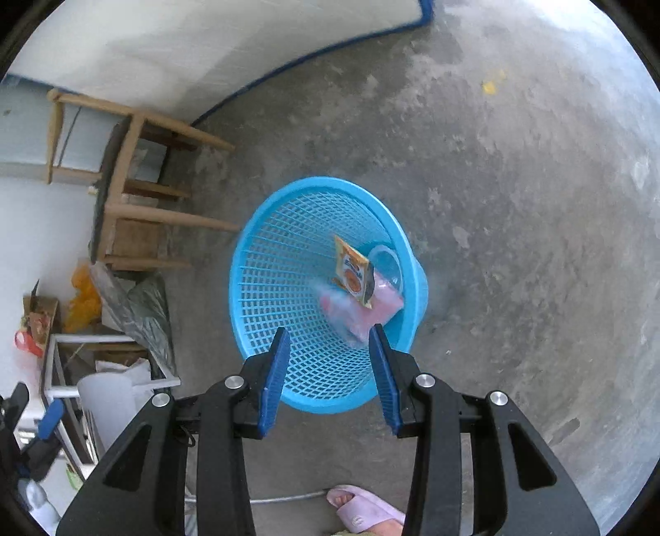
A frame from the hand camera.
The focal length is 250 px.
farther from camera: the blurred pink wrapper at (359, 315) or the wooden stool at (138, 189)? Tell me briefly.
The wooden stool, I'd say.
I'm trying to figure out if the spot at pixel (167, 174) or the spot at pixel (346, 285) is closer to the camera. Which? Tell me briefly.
It looks like the spot at pixel (346, 285) is nearer.
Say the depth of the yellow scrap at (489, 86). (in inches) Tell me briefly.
The depth is 12.1 in.
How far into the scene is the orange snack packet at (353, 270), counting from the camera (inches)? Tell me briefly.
Somewhere near 14.6 in.
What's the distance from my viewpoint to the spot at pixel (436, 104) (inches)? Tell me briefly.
Roughly 14.8 in.
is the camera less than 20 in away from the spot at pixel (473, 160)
yes
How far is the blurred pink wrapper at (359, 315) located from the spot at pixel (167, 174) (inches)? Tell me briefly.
Looks like 56.8 in.
